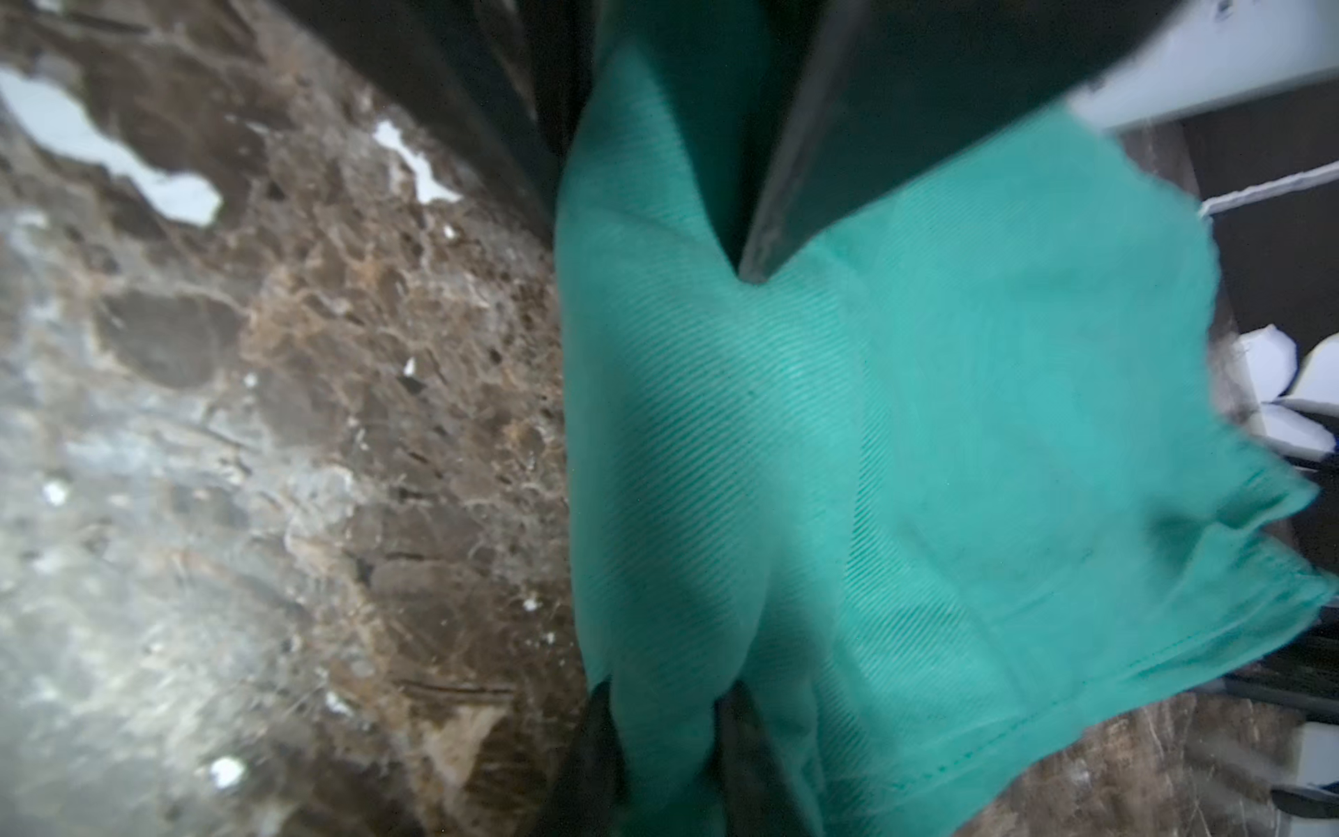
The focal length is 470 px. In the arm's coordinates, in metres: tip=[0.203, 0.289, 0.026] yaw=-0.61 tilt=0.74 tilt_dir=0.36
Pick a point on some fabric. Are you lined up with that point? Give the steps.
Fabric: at (923, 501)
Where the gripper would land if lowered vertically: (665, 695)
Offset right in the image ≈ 0.088 m
Offset up in the image ≈ 0.037 m
Image right, in the arm's axes = (cos(yaw), sin(yaw)) = (cos(-0.61), sin(-0.61)) = (0.820, -0.573)
Image up, in the arm's axes = (-sin(yaw), cos(yaw)) = (0.573, 0.820)
Move = offset right × image right + offset up × image up = 0.088 × (0.820, -0.573) + 0.037 × (0.573, 0.820) = (0.093, -0.020) m
Goal = tip + move = (0.203, 0.289) + (0.093, -0.020) = (0.296, 0.269) m
Length of the move = √(0.093² + (-0.020)²) = 0.095 m
Lined up (within 0.02 m)? 0.095 ≥ 0.02, so no
